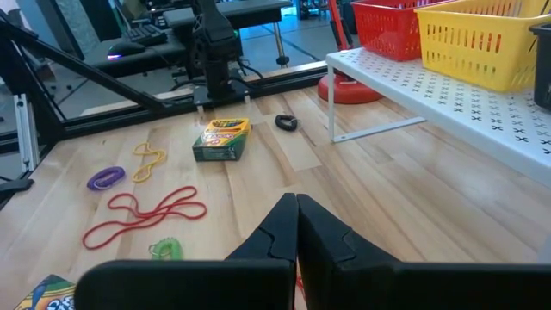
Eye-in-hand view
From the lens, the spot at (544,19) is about 7 in away.
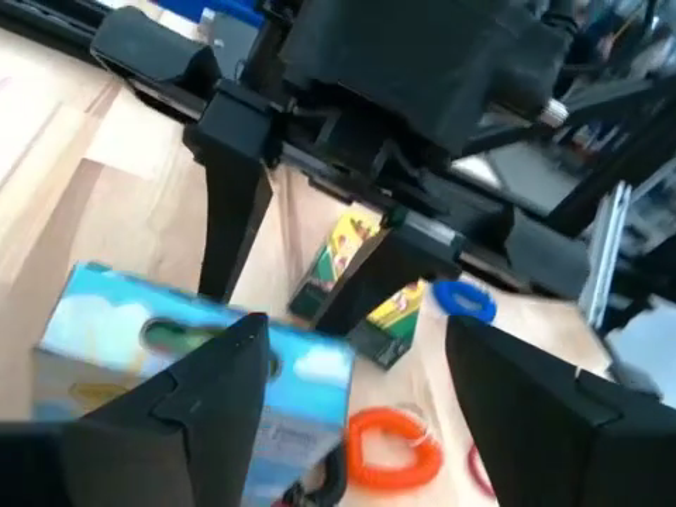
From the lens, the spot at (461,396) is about 4 in away.
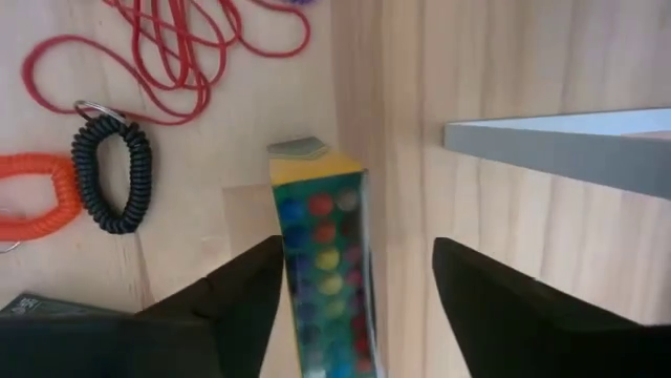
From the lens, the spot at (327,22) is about 7 in away.
